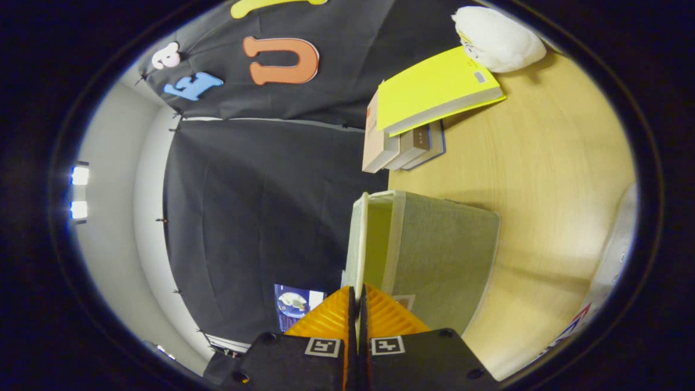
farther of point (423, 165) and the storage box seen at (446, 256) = point (423, 165)
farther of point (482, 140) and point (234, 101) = point (234, 101)
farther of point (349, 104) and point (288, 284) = point (288, 284)
